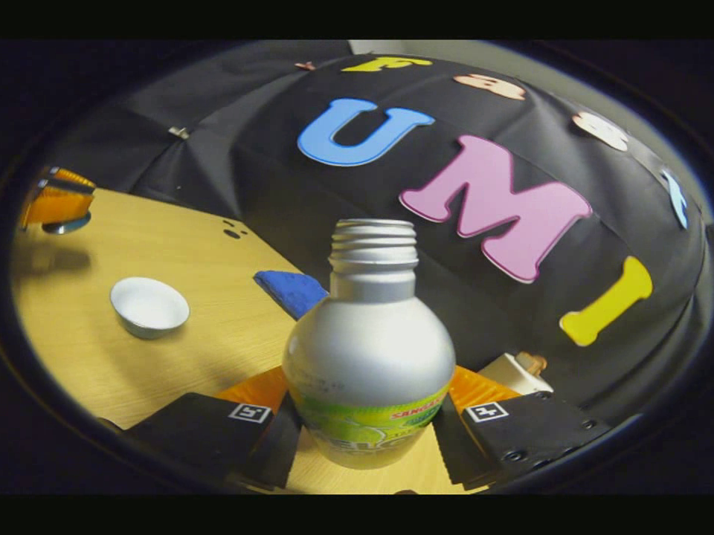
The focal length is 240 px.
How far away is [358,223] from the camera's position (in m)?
0.083

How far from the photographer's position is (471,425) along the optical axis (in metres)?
0.058

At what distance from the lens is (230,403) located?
71mm

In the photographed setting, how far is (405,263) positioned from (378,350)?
0.036 metres

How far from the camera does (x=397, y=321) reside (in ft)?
0.265

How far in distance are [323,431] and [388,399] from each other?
0.043 metres

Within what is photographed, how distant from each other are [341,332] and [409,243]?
4.5cm

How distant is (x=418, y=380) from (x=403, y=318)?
27 mm

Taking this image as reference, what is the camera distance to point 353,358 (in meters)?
0.072

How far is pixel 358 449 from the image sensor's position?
0.079 m

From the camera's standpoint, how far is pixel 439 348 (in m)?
0.080

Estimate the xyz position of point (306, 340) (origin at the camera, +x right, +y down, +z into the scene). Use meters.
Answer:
(-0.019, 0.031, 0.082)

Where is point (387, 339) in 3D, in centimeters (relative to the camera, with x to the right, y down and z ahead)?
(1.1, 2.8, 7.7)

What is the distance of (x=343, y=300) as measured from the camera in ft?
0.279
